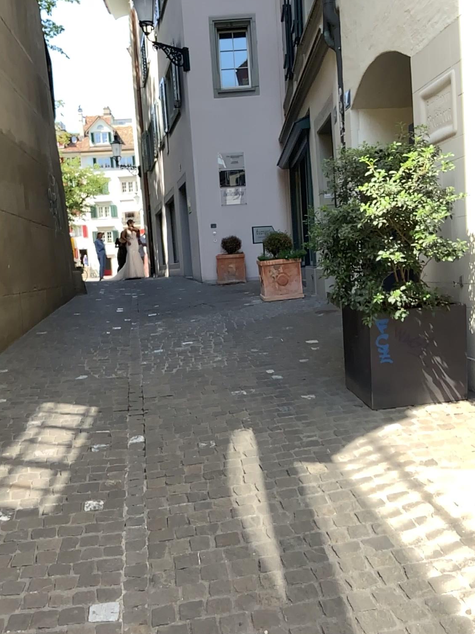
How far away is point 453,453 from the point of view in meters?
3.32

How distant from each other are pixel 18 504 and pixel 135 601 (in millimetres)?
1030

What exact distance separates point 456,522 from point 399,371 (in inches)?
59.9

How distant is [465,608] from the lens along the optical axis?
85.0 inches

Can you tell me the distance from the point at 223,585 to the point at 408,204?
2316 mm

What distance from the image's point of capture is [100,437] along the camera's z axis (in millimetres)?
4021

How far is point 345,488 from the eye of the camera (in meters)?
3.07

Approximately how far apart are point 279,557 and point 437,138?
10.4 feet

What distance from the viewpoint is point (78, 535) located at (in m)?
2.83

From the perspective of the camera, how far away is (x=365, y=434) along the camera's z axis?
3729 millimetres

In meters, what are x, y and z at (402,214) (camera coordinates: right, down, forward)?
(0.94, -0.59, 3.88)

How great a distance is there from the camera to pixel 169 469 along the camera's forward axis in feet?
11.5

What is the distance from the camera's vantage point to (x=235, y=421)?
4.16 meters

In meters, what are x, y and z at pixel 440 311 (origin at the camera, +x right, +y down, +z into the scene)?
(1.23, -0.03, 4.11)

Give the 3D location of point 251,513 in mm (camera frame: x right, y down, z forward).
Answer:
(62, 858, 2932)

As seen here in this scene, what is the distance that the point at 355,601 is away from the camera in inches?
88.5
